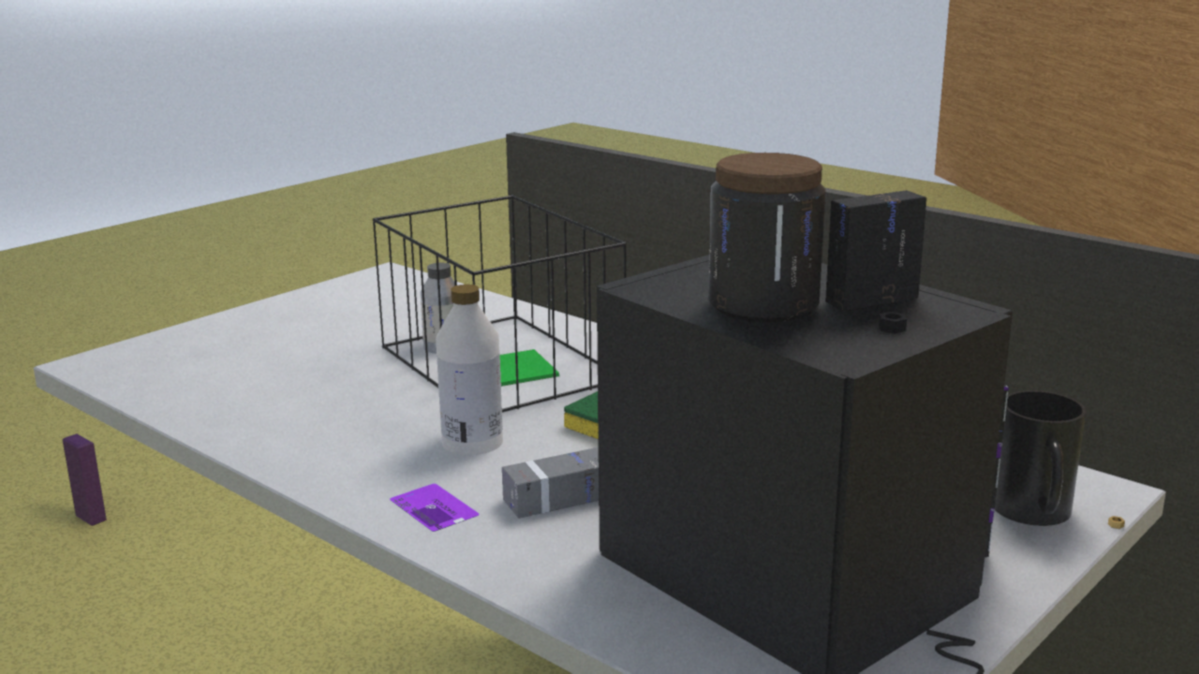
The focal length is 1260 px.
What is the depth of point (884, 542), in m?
0.963
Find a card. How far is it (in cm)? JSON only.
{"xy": [434, 506], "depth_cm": 124.9}
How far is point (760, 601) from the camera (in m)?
1.006
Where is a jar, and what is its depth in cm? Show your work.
Location: (766, 236)
Edges: (761, 321), (770, 153)
Apparent span = sqrt((770 - 761)^2 + (321 - 153)^2) = 168 px
Real span ≈ 13.4 cm
Depth = focal length * real span / apparent span = 1260 * 13.4 / 168 = 100.5 cm
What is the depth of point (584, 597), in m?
1.095
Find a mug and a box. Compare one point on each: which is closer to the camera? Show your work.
Mug: pixel (1040, 458), depth ≈ 118.0 cm
Box: pixel (875, 249), depth ≈ 100.4 cm
Comparison: 100.4 < 118.0
Closer: box
